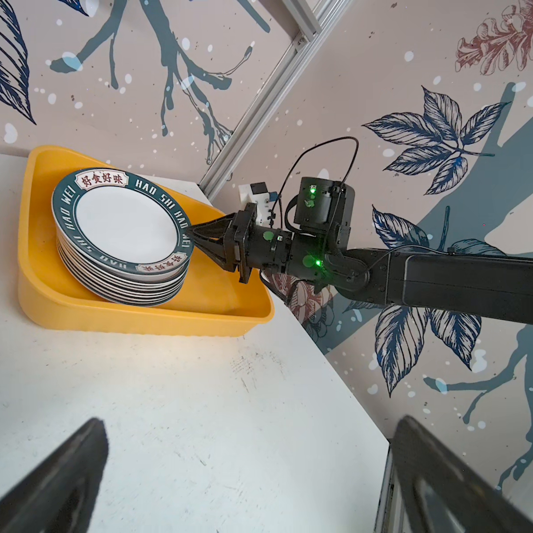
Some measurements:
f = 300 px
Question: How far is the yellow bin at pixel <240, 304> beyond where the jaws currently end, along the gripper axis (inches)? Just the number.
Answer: 15.2

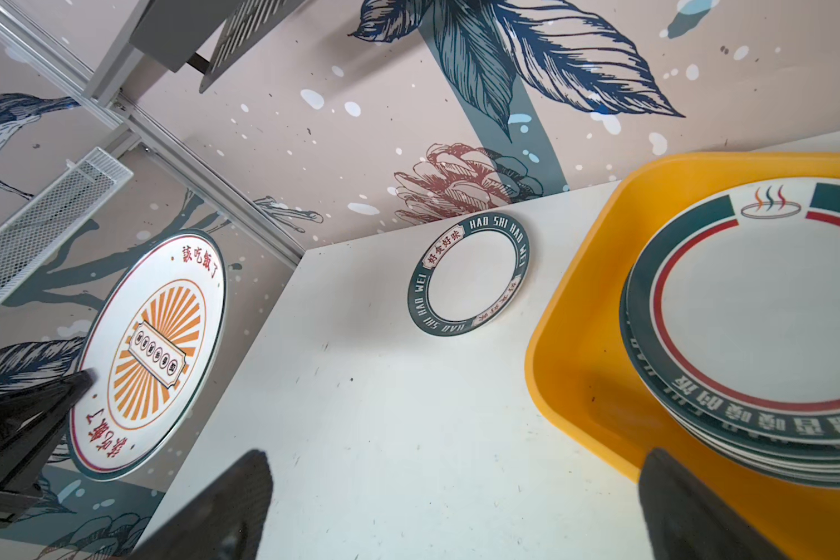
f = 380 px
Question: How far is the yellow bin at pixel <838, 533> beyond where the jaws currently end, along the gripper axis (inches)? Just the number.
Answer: 2.2

